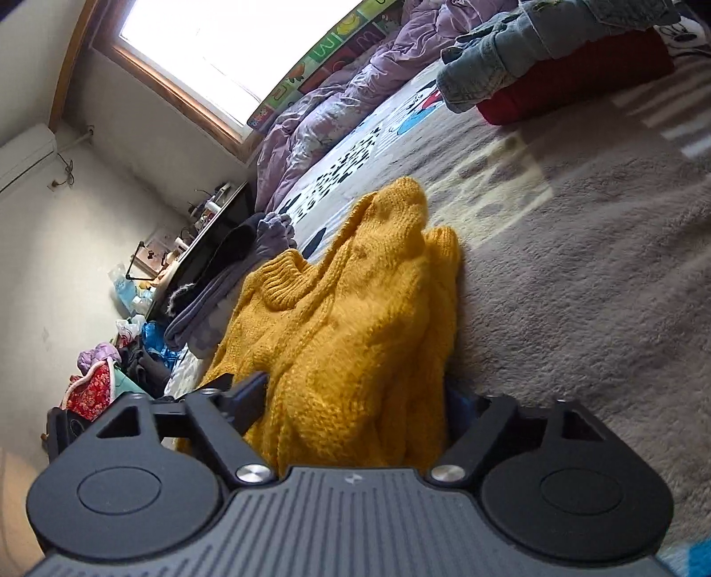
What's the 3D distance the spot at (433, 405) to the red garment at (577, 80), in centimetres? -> around 25.9cm
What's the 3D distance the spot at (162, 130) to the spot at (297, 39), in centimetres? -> around 108.7cm
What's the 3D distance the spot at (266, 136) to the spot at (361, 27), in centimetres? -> around 76.7cm
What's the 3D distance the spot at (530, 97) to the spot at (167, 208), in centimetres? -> around 261.2cm
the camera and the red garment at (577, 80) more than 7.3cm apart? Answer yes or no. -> yes
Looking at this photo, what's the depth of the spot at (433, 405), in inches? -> around 4.2in
